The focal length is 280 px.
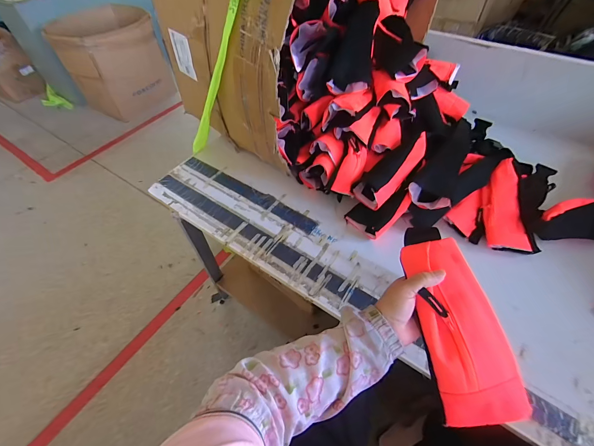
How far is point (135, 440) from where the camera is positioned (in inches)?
40.25

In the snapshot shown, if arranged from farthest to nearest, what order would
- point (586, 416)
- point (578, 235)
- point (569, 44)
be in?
point (569, 44) → point (578, 235) → point (586, 416)

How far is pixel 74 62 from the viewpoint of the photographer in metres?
1.876

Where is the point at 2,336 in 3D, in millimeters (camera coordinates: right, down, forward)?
(-1211, 467, 1152)

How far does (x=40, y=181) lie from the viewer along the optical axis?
1790 mm

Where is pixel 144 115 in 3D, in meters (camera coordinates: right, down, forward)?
(-1.214, -0.855, 2.230)

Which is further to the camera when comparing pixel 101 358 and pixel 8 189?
pixel 8 189

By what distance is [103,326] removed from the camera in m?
1.271

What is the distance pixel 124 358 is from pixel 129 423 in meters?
0.243

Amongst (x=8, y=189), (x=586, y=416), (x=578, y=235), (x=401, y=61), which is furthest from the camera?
(x=8, y=189)

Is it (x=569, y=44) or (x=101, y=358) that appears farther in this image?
(x=569, y=44)

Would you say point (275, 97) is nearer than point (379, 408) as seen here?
Yes

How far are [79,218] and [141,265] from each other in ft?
1.807

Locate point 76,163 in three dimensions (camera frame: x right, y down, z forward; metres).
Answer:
(-1.508, -0.410, 1.918)

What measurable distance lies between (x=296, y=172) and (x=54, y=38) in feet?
6.917

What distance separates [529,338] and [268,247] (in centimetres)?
52.7

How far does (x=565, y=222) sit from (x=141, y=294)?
5.378 feet

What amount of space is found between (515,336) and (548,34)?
7.805ft

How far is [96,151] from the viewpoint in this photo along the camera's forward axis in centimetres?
200.8

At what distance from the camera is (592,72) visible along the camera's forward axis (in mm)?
658

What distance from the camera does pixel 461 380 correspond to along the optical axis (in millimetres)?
340

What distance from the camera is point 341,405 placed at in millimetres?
350

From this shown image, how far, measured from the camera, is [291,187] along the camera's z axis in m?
0.767
